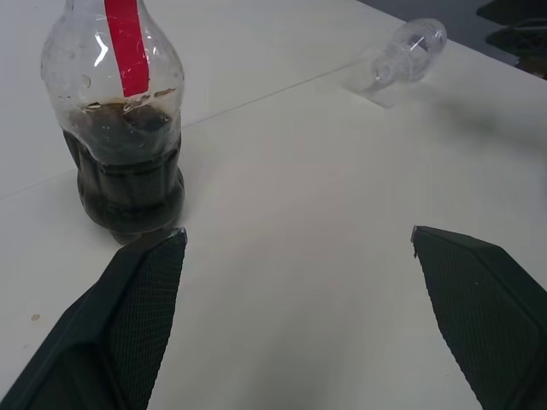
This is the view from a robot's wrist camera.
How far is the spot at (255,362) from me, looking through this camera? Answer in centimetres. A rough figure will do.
It's about 17 centimeters away.
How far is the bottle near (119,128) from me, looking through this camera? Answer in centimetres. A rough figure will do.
It's about 15 centimeters away.
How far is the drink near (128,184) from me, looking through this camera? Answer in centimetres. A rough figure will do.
It's about 17 centimeters away.
